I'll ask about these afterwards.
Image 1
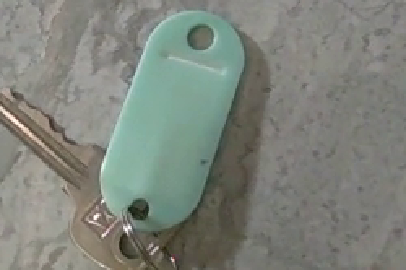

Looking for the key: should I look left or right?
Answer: Left
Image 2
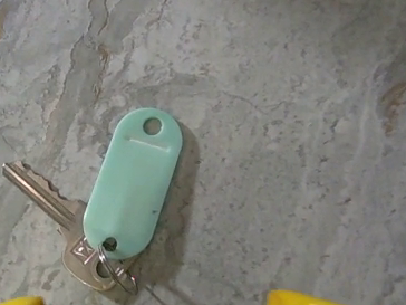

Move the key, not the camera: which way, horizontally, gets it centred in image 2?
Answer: Right
